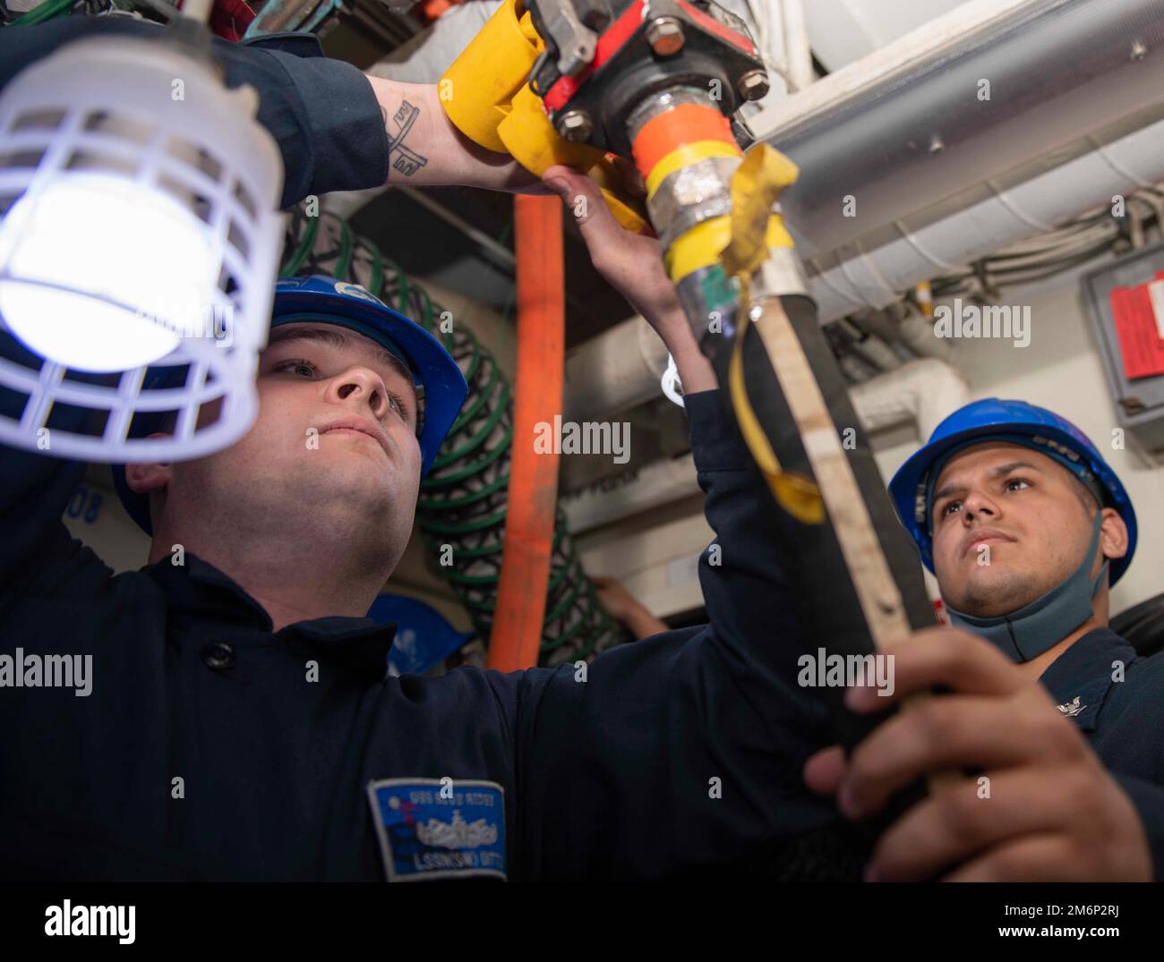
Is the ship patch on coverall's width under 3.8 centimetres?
No.

